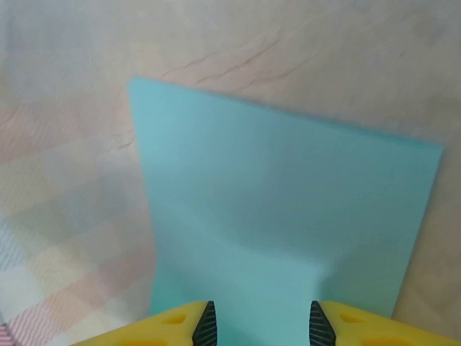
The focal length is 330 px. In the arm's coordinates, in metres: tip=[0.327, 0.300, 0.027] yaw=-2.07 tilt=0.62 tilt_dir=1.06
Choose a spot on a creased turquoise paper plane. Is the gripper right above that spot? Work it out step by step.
Creased turquoise paper plane: pixel (281, 211)
Where the gripper would land: (289, 288)
Offset right in the image ≈ -0.002 m
Offset up in the image ≈ 0.027 m
Image right, in the arm's axes = (cos(yaw), sin(yaw)) = (cos(-2.07), sin(-2.07)) = (-0.479, -0.878)
Image up, in the arm's axes = (-sin(yaw), cos(yaw)) = (0.878, -0.479)
Move = offset right × image right + offset up × image up = -0.002 × (-0.479, -0.878) + 0.027 × (0.878, -0.479) = (0.025, -0.011) m
Target = tip + move = (0.327, 0.300) + (0.025, -0.011) = (0.352, 0.289) m
Length of the move = √(0.025² + (-0.011)²) = 0.027 m
Lined up (within 0.02 m)? 0.027 ≥ 0.02, so no
